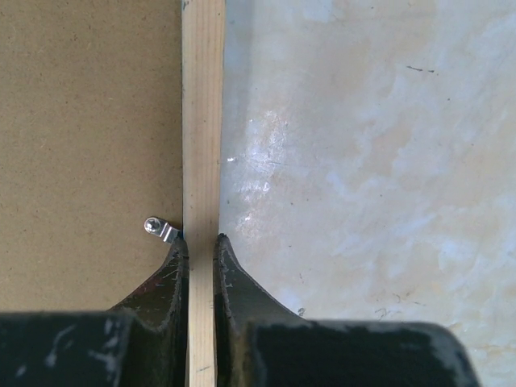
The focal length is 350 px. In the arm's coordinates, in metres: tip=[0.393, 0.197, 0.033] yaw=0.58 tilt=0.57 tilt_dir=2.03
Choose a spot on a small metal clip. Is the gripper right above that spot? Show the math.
Small metal clip: at (157, 226)
Spot straight below the gripper: (202, 231)
Gap right in the image ~ -0.020 m
Gap up in the image ~ 0.004 m
Image right, in the arm's axes = (cos(yaw), sin(yaw)) = (cos(0.58), sin(0.58)) = (0.836, 0.548)
Image up, in the arm's axes = (-sin(yaw), cos(yaw)) = (-0.548, 0.836)
Move = gap right * image right + gap up * image up = -0.020 * (0.836, 0.548) + 0.004 * (-0.548, 0.836) = (-0.019, -0.008) m
Goal = tip + move = (0.393, 0.197) + (-0.019, -0.008) = (0.374, 0.189) m
Length of the move = sqrt((-0.019)**2 + (-0.008)**2) = 0.021 m
Lined up (within 0.02 m)? 0.021 >= 0.02, so no
